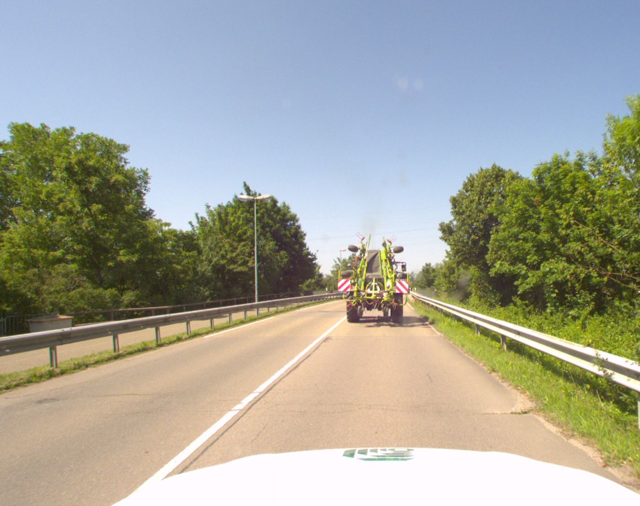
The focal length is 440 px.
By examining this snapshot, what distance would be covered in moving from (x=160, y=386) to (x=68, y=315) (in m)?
15.6

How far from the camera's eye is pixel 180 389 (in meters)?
6.79

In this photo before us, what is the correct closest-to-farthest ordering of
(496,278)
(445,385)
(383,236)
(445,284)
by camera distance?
(445,385) → (383,236) → (496,278) → (445,284)

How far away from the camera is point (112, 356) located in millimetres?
10303

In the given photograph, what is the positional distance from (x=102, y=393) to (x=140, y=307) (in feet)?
58.9

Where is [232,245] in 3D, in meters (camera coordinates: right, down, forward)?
(-6.84, -0.55, 36.68)

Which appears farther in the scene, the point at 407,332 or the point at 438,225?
the point at 438,225

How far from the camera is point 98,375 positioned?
808 centimetres

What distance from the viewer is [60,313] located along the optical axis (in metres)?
20.2

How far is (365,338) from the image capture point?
486 inches

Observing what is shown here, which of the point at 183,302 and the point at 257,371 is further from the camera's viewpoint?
the point at 183,302

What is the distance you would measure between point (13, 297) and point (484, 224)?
22.2 m

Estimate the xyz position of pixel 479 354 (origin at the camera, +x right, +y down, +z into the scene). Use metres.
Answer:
(3.27, 2.03, 8.45)

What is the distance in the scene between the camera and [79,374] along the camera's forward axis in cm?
824

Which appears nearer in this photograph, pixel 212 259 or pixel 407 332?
pixel 407 332

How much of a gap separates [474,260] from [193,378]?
2442 cm

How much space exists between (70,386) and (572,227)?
1461cm

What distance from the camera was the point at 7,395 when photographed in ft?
22.5

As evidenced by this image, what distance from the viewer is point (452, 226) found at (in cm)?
2820

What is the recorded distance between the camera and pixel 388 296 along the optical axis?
50.8 feet

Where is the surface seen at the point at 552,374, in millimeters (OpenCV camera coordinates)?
(3796, 1940, 6594)

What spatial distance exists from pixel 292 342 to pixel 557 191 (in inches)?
495

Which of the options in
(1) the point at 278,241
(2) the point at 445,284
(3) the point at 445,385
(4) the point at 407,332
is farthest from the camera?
(1) the point at 278,241
